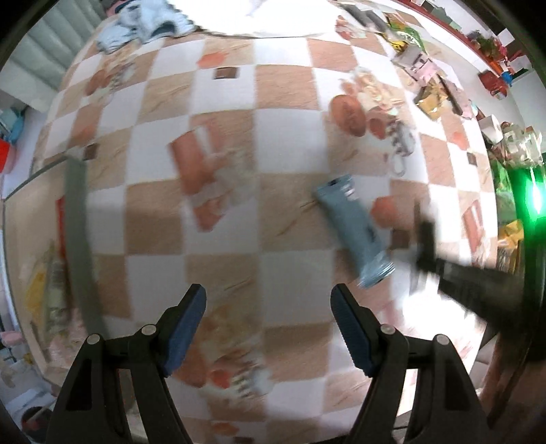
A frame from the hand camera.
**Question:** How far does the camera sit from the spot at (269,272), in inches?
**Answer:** About 6.2 inches from the camera.

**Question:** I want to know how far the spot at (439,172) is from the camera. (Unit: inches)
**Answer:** Estimated at 6.5 inches.

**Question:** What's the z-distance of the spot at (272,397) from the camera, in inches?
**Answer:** It's roughly 6.2 inches from the lens.

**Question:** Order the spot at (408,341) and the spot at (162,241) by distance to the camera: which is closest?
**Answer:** The spot at (408,341), by the look of it.

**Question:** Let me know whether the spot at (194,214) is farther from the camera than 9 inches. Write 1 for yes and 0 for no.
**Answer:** 0

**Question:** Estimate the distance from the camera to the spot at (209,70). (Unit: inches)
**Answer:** The depth is 6.2 inches.

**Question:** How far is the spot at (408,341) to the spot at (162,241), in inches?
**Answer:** approx 6.9 inches

